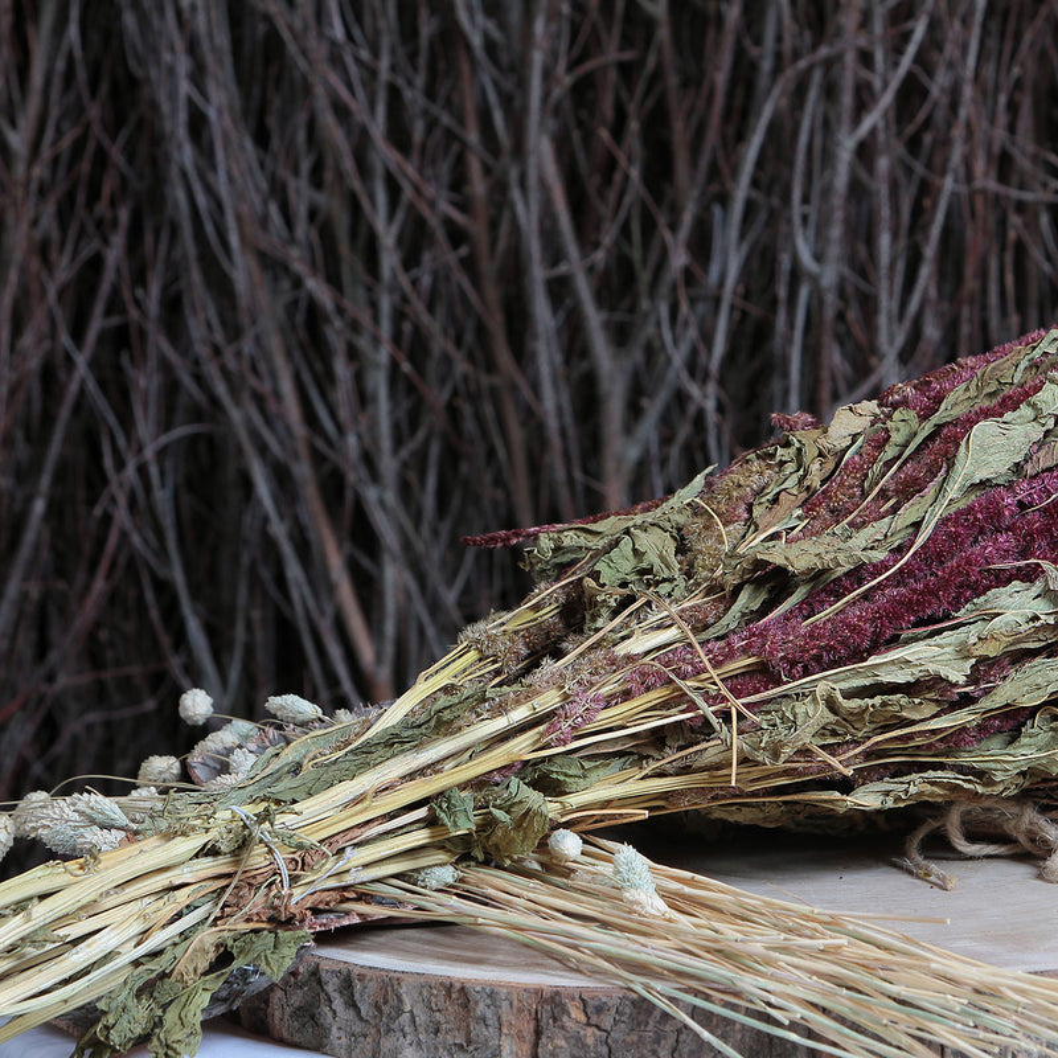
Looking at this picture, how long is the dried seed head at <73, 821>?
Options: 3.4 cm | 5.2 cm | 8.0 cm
3.4 cm
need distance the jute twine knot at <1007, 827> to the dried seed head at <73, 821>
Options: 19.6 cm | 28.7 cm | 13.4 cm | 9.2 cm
28.7 cm
